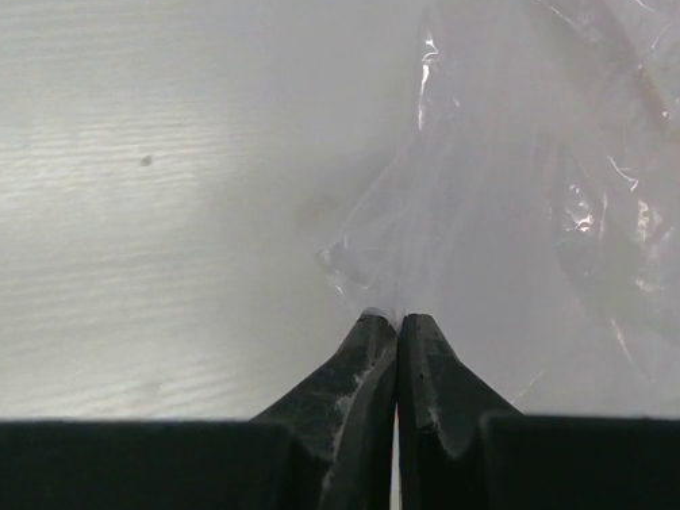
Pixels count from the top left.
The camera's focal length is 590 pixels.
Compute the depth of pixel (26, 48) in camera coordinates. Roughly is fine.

I'd say 24 centimeters.

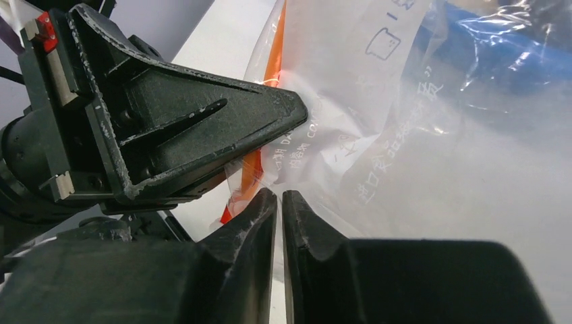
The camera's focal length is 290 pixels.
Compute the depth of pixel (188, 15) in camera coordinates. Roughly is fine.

I'd say 55 centimeters.

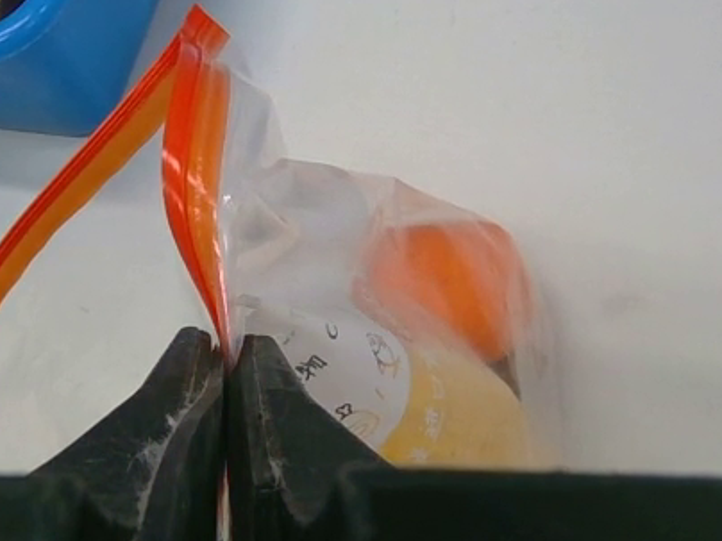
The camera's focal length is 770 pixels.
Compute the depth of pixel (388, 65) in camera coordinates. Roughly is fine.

I'd say 44 centimeters.

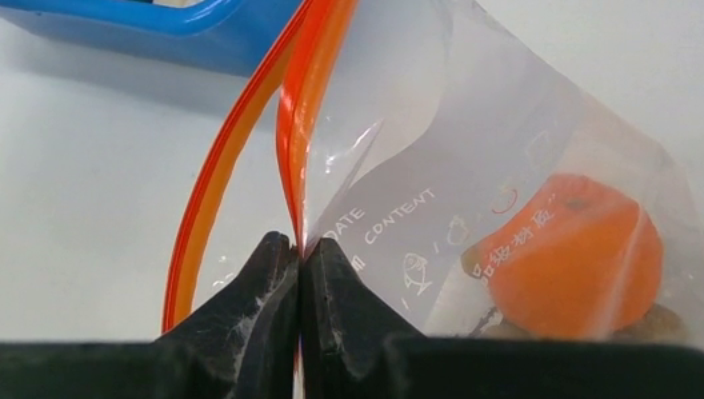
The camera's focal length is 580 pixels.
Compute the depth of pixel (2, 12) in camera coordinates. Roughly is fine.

I'd say 49 centimeters.

